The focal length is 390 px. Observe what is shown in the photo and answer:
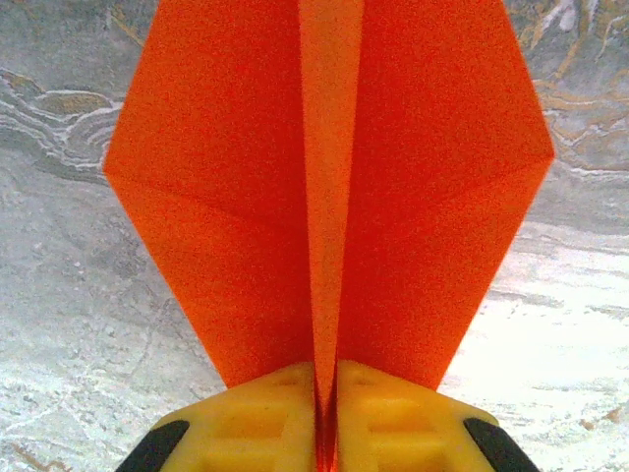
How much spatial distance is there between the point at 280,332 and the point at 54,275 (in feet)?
0.201

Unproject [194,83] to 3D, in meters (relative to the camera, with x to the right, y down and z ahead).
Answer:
(-0.028, -0.035, 0.086)

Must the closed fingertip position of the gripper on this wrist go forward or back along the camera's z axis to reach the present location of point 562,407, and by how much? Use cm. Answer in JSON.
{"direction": "forward", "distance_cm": 1.8}

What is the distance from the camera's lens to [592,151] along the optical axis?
96 millimetres

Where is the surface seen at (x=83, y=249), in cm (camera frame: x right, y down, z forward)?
(-6.1, 0.3, 9.9)

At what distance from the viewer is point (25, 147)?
94 millimetres

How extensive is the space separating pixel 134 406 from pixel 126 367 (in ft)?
0.040

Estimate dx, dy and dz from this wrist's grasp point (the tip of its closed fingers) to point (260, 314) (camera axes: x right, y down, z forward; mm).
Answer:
(-16, -15, 6)

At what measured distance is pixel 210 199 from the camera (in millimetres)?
92

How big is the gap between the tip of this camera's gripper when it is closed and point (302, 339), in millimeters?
12

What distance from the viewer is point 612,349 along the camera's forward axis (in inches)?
4.22

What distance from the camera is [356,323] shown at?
0.098m

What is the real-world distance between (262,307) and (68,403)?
64mm

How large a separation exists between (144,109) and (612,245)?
0.123m

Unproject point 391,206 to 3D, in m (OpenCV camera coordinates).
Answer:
(0.018, -0.007, 0.095)

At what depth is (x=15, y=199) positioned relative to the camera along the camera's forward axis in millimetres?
96

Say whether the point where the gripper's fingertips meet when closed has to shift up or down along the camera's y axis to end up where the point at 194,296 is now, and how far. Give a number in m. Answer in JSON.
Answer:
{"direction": "up", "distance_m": 0.020}

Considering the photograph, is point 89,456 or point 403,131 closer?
point 403,131

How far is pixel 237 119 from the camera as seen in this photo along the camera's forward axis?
0.088 m

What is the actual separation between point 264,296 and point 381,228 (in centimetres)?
3.4

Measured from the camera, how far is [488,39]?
87 millimetres

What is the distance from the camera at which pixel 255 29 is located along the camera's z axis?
0.084 m

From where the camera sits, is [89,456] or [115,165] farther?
[89,456]

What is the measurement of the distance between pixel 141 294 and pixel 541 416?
0.118m
